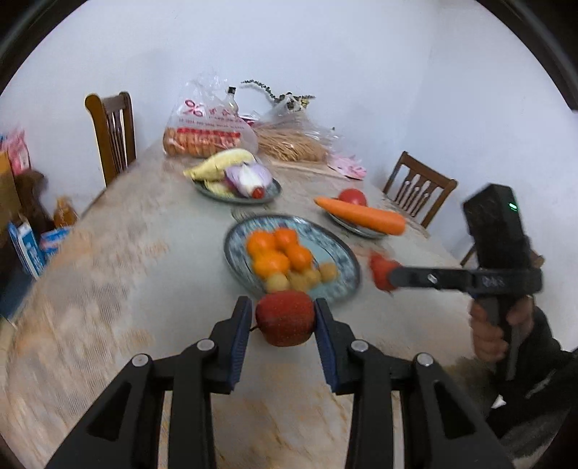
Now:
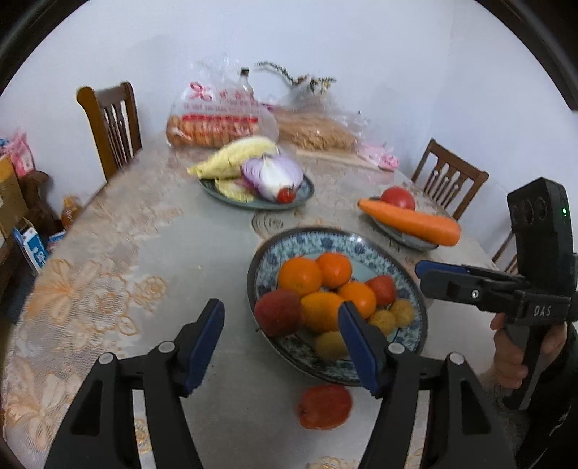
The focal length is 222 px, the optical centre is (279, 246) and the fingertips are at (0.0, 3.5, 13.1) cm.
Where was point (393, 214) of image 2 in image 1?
[343, 207]
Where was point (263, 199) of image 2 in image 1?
[240, 195]
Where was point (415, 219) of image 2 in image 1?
[365, 212]
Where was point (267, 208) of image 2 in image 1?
[243, 202]
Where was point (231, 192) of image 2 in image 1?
[216, 190]
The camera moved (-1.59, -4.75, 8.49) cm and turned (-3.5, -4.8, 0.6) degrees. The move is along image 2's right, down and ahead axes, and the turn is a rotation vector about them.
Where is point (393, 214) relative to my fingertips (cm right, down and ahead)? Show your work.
In image 1: (343, 207)
Lens distortion: too large to triangulate
Depth by eye: about 27.8 cm
Right of the camera: about 15.9 cm
Down from the camera: about -4.6 cm
Offset = (right, down, depth) - fingertips = (15.9, -4.6, 27.8) - (0.0, 3.5, 13.1) = (15.9, -8.1, 14.7) cm
Is that point where the fingertips would close? no
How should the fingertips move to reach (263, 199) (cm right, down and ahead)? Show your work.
In image 1: (240, 195)
Lens distortion: small
Without the rotation = (240, 195) rotated by (3.5, 4.8, -0.6) degrees = (258, 181)
Disparity in y = 181 - 199 = -18 px
Pixels from centre = 181 - 246 = -65 px
Depth = (focal length * move down - pixels from centre * move ahead) / disparity = (222 * (-4.75) - (-65) * 8.49) / (-18) = (-1054.5 - (-551.85)) / (-18) = -502.65 / (-18) = 27.9 cm
Right of the camera: about -2.1 cm
Down from the camera: about -6.0 cm
Offset = (right, down, depth) - fingertips = (-2.1, -6.0, 27.9) - (0.0, 3.5, 13.1) = (-2.1, -9.5, 14.8) cm
Is that point where the fingertips would close? no
